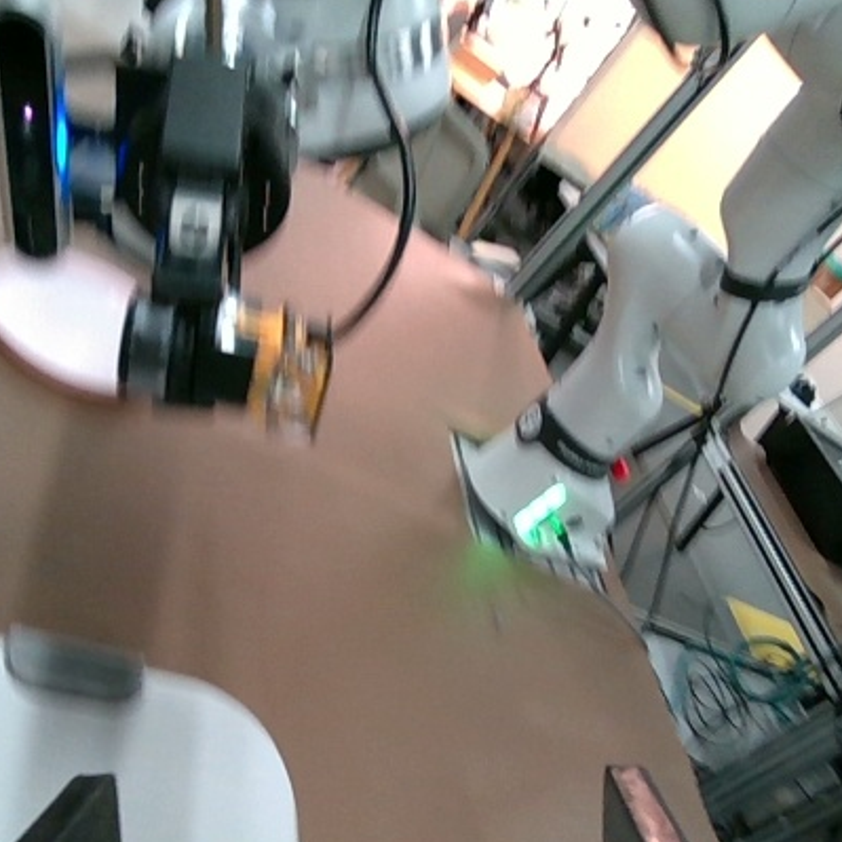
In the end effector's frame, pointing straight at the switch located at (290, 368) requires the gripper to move up.
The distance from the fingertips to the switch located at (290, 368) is 23.5 cm.
